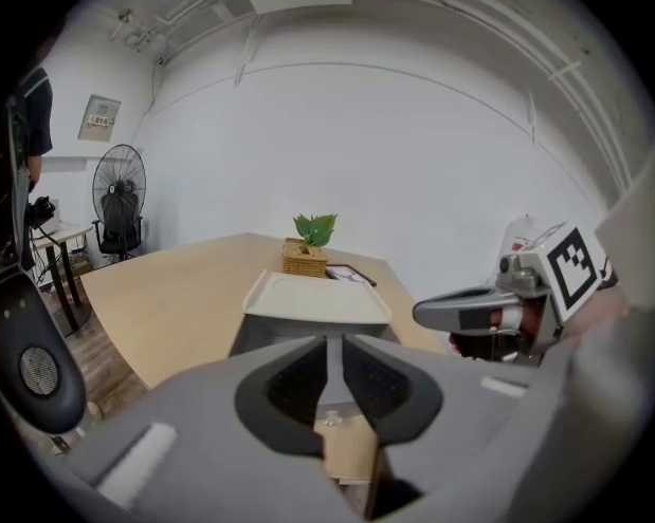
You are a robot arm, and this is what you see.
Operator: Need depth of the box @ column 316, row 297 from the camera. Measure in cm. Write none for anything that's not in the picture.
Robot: Close to 29.2cm.
